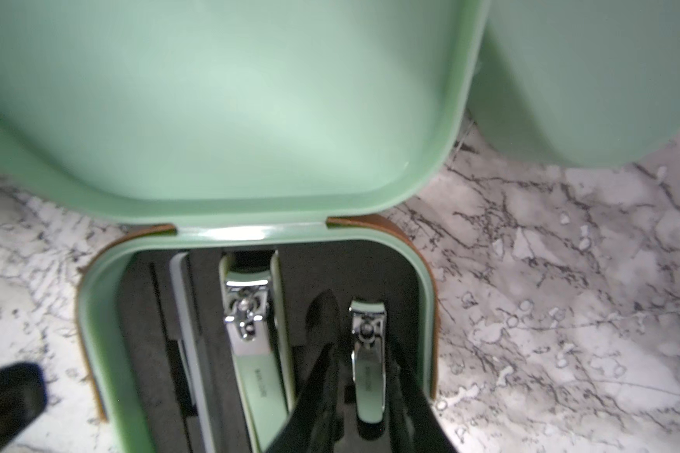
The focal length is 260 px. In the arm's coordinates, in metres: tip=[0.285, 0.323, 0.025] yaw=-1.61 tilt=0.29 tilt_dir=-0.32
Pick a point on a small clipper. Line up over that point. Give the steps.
Small clipper: pixel (367, 374)
Going straight down, the gripper lands at: (365, 362)
Offset right in the image ≈ 0.000 m
Offset up in the image ≈ -0.005 m
Image right, in the arm's axes = (cos(yaw), sin(yaw)) = (cos(-1.61), sin(-1.61)) = (-0.039, -0.999)
Image up, in the arm's axes = (-sin(yaw), cos(yaw)) = (0.999, -0.039)
Move = offset right · image right + offset up · image up = 0.000 · (-0.039, -0.999) + (-0.005) · (0.999, -0.039) = (-0.005, 0.000) m
Goal = tip + move = (0.285, 0.323) + (-0.005, 0.000) = (0.280, 0.323) m
Length of the move = √((-0.005)² + 0.000²) = 0.005 m
Lined up already (within 0.02 m)? 0.005 < 0.02, so yes
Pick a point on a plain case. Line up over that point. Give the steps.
Plain case: pixel (605, 68)
Going straight down, the gripper lands at: (365, 362)
Offset right in the image ≈ 0.060 m
Offset up in the image ≈ 0.090 m
Image right, in the arm's axes = (cos(yaw), sin(yaw)) = (cos(-1.61), sin(-1.61)) = (-0.039, -0.999)
Image up, in the arm's axes = (-sin(yaw), cos(yaw)) = (0.999, -0.039)
Move = offset right · image right + offset up · image up = 0.060 · (-0.039, -0.999) + 0.090 · (0.999, -0.039) = (0.088, -0.063) m
Goal = tip + move = (0.285, 0.323) + (0.088, -0.063) = (0.373, 0.260) m
Length of the move = √(0.088² + (-0.063)²) = 0.108 m
Lined up already (within 0.02 m)? 0.108 ≥ 0.02, so no
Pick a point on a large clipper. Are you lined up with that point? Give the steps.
Large clipper: pixel (254, 350)
Going straight down, the gripper lands at: (365, 362)
Offset right in the image ≈ -0.038 m
Offset up in the image ≈ 0.009 m
Image right, in the arm's axes = (cos(yaw), sin(yaw)) = (cos(-1.61), sin(-1.61)) = (-0.039, -0.999)
Image up, in the arm's axes = (-sin(yaw), cos(yaw)) = (0.999, -0.039)
Move = offset right · image right + offset up · image up = -0.038 · (-0.039, -0.999) + 0.009 · (0.999, -0.039) = (0.010, 0.038) m
Goal = tip + move = (0.285, 0.323) + (0.010, 0.038) = (0.295, 0.361) m
Length of the move = √(0.010² + 0.038²) = 0.039 m
Lined up (within 0.02 m)? 0.039 ≥ 0.02, so no
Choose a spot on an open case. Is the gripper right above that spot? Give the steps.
Open case: pixel (101, 309)
Going straight down, the gripper lands at: (365, 362)
Offset right in the image ≈ -0.082 m
Offset up in the image ≈ 0.026 m
Image right, in the arm's axes = (cos(yaw), sin(yaw)) = (cos(-1.61), sin(-1.61)) = (-0.039, -0.999)
Image up, in the arm's axes = (-sin(yaw), cos(yaw)) = (0.999, -0.039)
Move = offset right · image right + offset up · image up = -0.082 · (-0.039, -0.999) + 0.026 · (0.999, -0.039) = (0.029, 0.081) m
Goal = tip + move = (0.285, 0.323) + (0.029, 0.081) = (0.314, 0.404) m
Length of the move = √(0.029² + 0.081²) = 0.086 m
Lined up (within 0.02 m)? 0.086 ≥ 0.02, so no
